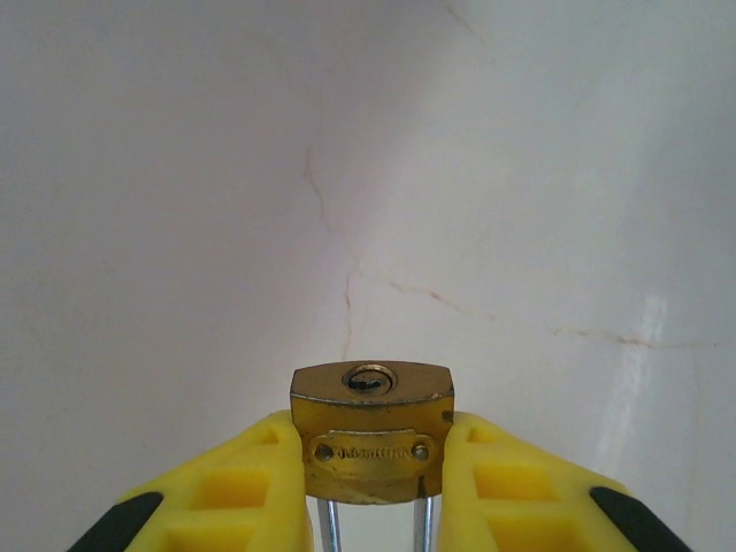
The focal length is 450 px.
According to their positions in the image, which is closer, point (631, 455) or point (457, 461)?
point (457, 461)

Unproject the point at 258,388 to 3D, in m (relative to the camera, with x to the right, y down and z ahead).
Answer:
(-0.042, 0.043, 0.172)

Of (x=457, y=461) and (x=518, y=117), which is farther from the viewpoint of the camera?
(x=518, y=117)

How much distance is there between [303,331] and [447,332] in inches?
2.21

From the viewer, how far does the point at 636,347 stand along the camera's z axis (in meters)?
0.17

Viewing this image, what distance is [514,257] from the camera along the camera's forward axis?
0.592ft

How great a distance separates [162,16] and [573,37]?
0.646ft

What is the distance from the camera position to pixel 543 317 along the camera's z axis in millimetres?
174

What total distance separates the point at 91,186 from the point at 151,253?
0.04 metres

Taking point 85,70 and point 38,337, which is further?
point 85,70

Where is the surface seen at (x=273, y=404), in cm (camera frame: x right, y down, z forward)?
(-3.6, 4.8, 17.0)

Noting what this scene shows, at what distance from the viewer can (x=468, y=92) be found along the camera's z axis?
0.20 metres

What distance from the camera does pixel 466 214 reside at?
0.611 ft

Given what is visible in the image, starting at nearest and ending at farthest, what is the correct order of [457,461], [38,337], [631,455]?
[457,461] → [631,455] → [38,337]

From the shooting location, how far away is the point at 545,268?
7.04 inches

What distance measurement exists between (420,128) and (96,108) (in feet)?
0.49

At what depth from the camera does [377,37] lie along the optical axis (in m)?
0.21

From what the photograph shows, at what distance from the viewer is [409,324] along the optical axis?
0.576 feet

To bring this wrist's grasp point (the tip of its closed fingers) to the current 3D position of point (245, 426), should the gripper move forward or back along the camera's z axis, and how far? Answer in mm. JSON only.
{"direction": "forward", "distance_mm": 75}

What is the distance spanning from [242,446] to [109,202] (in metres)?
0.16

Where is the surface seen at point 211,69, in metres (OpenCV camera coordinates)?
(-0.074, -0.097, 0.211)

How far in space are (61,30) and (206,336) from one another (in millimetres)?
175

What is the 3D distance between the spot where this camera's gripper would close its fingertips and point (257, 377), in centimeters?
9.1

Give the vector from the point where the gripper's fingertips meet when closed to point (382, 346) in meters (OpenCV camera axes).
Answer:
(0.004, -0.008, 0.080)

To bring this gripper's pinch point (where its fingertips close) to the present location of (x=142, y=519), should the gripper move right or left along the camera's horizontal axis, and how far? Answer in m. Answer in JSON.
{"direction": "left", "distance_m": 0.031}

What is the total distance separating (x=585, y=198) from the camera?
0.19 metres

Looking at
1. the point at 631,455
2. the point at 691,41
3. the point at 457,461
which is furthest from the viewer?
the point at 691,41
